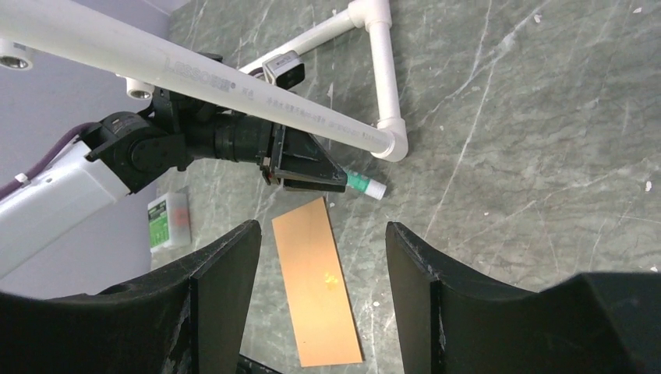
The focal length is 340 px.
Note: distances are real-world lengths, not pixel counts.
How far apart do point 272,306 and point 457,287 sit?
50.2 cm

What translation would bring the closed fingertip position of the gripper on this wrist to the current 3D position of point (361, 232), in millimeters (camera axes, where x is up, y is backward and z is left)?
(-43, -292, -38)

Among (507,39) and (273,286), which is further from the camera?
(273,286)

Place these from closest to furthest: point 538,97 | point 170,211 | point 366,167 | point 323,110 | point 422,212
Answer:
point 323,110 < point 538,97 < point 422,212 < point 366,167 < point 170,211

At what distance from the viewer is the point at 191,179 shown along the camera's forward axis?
0.696 m

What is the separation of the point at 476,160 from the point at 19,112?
0.780m

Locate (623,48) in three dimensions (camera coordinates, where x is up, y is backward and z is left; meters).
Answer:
(0.121, -0.296, -0.254)

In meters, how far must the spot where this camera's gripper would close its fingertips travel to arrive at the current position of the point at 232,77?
0.121

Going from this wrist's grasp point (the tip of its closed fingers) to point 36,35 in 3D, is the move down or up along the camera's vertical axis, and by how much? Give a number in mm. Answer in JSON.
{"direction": "up", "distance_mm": 81}

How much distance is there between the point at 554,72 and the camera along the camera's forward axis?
0.325 m

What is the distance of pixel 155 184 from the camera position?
795 millimetres

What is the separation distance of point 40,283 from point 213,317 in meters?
0.765

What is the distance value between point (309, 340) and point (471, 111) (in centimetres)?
36.9

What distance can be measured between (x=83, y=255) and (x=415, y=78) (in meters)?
0.724

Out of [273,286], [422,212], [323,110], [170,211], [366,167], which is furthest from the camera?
[170,211]

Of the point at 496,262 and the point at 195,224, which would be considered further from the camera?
the point at 195,224

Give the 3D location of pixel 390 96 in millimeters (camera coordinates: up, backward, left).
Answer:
(106, -402, -64)

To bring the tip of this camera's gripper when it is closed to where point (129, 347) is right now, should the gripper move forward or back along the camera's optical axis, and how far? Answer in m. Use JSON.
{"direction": "back", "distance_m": 0.093}

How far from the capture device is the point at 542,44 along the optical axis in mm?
334

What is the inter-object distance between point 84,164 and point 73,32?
20.8 cm

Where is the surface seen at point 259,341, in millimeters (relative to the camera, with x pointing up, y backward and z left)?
(-250, -539, 124)

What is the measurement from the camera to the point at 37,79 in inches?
24.93

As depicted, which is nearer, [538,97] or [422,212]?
[538,97]

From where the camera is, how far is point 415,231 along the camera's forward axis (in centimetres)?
39.7

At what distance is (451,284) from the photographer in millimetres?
74

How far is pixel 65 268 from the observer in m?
0.659

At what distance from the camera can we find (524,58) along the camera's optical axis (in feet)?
1.122
